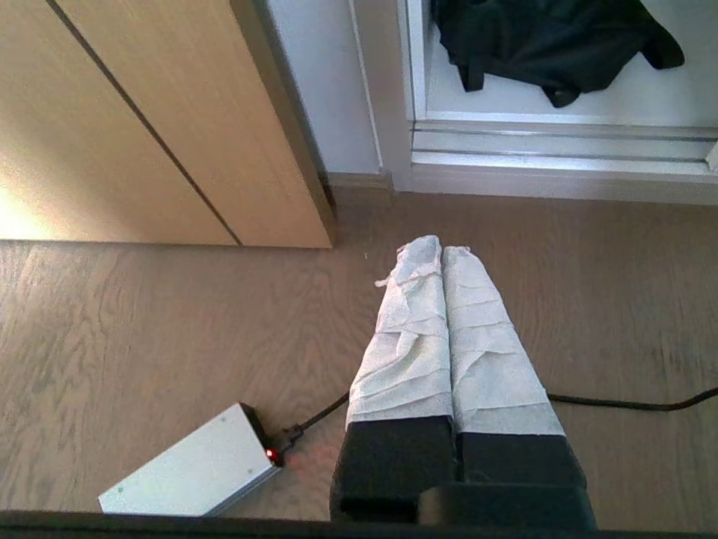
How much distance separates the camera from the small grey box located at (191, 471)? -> Approx. 0.646 m
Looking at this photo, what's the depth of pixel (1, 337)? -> Approx. 0.839 m
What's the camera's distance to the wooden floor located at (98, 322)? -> Approx. 0.828 m
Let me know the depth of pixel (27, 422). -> Approx. 0.770 m
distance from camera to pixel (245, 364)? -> Approx. 0.763 m
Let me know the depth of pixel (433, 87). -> Approx. 0.843 m
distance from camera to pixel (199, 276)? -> Approx. 0.842 m
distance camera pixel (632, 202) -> Approx. 0.797 m
